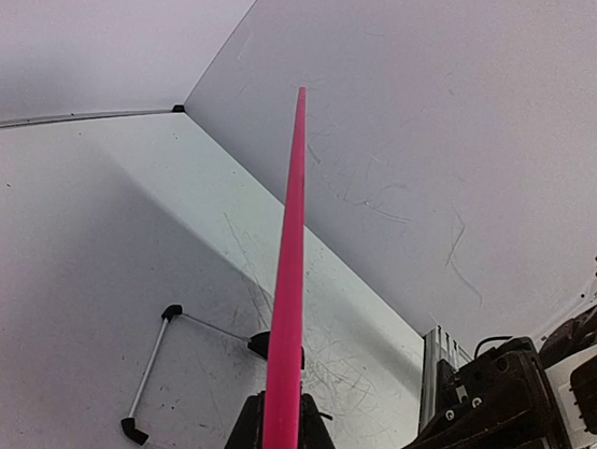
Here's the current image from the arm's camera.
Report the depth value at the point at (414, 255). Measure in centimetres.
The camera is 70.3cm from the point at (414, 255).
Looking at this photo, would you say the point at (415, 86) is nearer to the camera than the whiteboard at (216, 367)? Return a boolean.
False
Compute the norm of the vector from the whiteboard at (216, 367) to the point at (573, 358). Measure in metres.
I get 0.320m.
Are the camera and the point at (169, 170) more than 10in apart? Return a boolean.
True
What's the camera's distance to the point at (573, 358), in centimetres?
The point at (573, 358) sits about 14.9cm away.
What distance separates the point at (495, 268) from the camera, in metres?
Depth: 0.658m.
